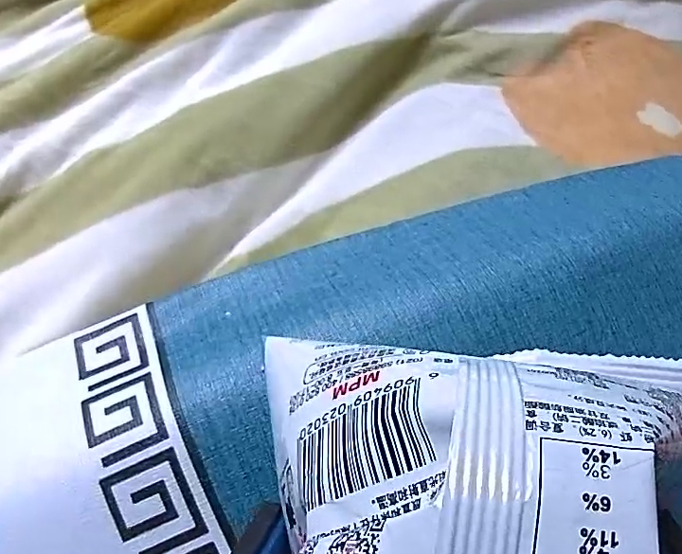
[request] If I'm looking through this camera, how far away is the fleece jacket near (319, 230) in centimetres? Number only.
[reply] not visible
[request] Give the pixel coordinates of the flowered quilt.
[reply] (204, 100)
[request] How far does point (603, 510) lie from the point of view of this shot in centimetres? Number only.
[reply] 7.8
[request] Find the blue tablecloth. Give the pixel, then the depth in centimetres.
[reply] (564, 261), 16.8 cm
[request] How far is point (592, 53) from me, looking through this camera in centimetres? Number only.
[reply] 45.5
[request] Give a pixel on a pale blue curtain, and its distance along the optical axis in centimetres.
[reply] not in this picture
